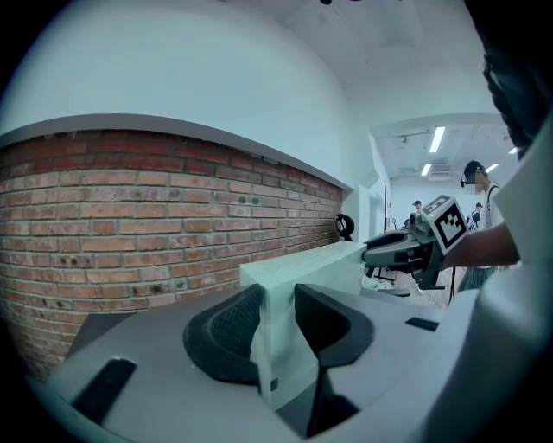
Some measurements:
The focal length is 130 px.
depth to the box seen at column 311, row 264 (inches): 4.9
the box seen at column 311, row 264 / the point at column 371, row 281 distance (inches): 47.9
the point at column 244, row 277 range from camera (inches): 4.5
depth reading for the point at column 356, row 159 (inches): 45.8
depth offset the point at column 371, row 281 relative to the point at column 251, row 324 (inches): 32.9
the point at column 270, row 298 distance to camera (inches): 3.7
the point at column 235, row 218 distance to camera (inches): 22.8
